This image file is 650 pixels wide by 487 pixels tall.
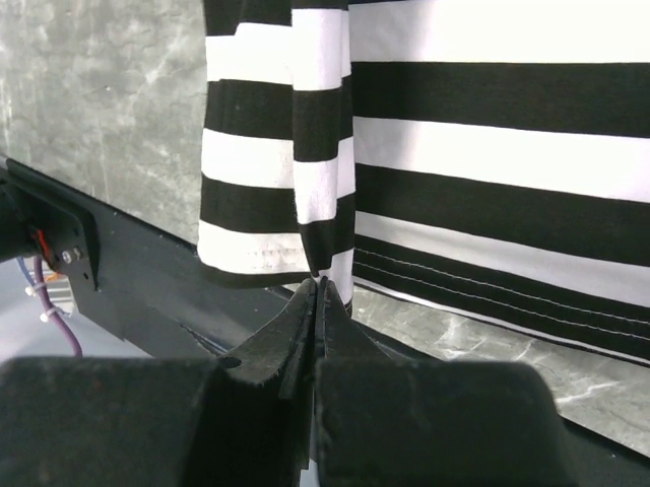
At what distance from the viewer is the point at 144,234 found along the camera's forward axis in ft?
0.872

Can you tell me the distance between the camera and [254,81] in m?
0.138

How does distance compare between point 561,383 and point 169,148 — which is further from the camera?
point 169,148

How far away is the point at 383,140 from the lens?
152 mm

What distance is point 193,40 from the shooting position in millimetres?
185

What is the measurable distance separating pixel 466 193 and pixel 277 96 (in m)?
0.076

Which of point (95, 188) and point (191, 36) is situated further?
point (95, 188)

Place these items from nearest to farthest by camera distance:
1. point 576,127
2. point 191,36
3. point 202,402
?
point 202,402
point 576,127
point 191,36

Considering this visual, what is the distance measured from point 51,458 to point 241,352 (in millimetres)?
55

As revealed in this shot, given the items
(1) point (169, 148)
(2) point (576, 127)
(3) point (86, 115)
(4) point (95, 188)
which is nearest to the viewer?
(2) point (576, 127)

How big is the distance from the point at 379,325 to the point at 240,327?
0.097 metres

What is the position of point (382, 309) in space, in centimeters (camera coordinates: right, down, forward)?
(2.3, 3.2, 18.8)

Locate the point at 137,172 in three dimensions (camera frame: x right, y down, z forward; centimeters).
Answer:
(-12.2, -4.3, 24.7)

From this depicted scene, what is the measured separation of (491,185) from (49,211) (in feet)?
1.051

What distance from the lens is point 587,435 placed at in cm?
15.8

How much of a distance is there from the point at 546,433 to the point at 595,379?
14.9cm

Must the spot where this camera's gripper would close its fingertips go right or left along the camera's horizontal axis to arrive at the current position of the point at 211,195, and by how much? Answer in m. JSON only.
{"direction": "left", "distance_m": 0.042}

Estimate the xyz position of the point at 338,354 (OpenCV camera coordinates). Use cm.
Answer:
(0.1, 2.3, 8.1)

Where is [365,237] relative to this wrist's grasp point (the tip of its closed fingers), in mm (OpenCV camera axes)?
(19, -20, 21)

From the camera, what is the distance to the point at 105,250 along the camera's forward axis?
30.1 centimetres

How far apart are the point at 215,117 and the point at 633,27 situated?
0.427 feet

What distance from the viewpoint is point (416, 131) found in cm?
14.5

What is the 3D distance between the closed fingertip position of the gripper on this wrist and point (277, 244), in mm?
26

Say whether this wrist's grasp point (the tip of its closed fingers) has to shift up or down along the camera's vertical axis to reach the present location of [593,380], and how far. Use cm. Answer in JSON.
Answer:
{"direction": "down", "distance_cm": 3.4}

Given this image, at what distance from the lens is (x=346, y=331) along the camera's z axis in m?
0.096

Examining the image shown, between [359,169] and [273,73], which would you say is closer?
[273,73]

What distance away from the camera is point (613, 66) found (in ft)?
0.363
